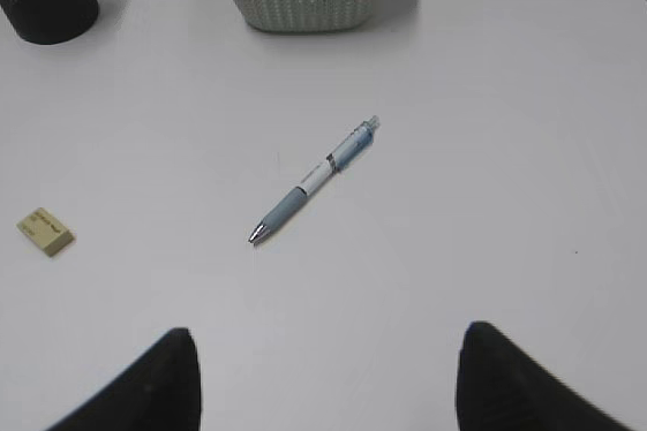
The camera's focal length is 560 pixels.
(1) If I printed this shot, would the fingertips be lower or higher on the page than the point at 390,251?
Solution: Lower.
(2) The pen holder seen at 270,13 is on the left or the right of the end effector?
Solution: Left.
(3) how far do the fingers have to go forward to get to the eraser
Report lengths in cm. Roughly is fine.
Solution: 26 cm.
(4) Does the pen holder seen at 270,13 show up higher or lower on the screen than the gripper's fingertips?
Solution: Higher.
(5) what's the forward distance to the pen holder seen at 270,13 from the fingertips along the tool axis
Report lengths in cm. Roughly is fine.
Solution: 42 cm.
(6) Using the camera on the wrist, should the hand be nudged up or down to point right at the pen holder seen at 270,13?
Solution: Up.
